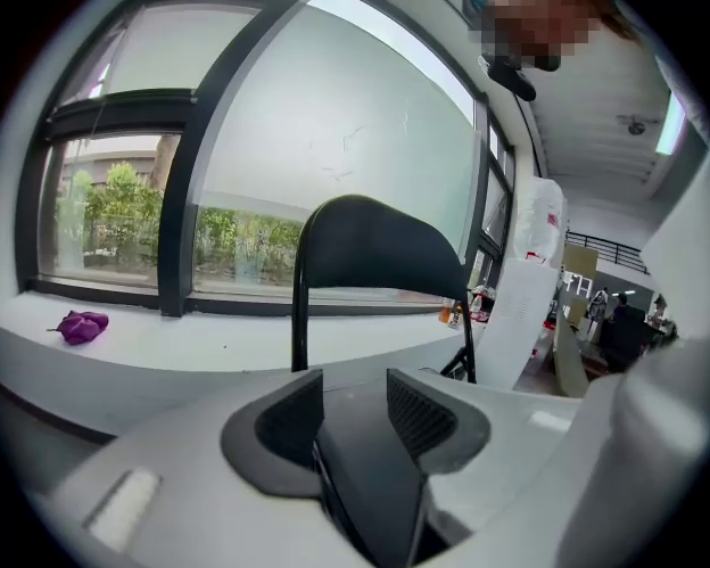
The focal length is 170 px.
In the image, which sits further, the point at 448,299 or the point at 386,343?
the point at 448,299

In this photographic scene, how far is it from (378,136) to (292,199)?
0.503 meters

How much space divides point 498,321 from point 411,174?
2.881ft

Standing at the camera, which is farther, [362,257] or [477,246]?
[477,246]

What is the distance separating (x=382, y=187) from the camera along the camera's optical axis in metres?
0.724

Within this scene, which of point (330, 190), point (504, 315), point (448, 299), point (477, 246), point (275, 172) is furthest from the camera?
point (477, 246)

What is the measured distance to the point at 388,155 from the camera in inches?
27.18

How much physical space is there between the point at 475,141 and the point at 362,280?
169.3cm

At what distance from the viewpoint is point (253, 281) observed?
0.581m

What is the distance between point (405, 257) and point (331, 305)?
44.4 cm

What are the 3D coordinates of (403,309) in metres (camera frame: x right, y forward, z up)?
(0.269, 0.931, -0.140)

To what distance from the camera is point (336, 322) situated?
65.9cm

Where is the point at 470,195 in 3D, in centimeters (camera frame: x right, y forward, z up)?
(89.3, 109.6, 68.9)

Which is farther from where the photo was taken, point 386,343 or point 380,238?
point 386,343

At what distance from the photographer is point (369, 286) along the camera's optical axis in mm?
281

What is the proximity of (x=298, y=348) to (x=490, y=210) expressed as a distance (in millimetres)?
1996

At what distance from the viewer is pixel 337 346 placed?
495 mm

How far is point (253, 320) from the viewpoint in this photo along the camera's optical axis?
1.674ft

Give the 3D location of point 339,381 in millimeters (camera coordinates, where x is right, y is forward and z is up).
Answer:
(-43, 442, -274)

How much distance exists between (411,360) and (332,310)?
368mm

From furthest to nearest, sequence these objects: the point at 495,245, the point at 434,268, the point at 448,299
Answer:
the point at 495,245, the point at 448,299, the point at 434,268

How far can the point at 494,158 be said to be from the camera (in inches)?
42.82

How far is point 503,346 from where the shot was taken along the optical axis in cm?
67.7
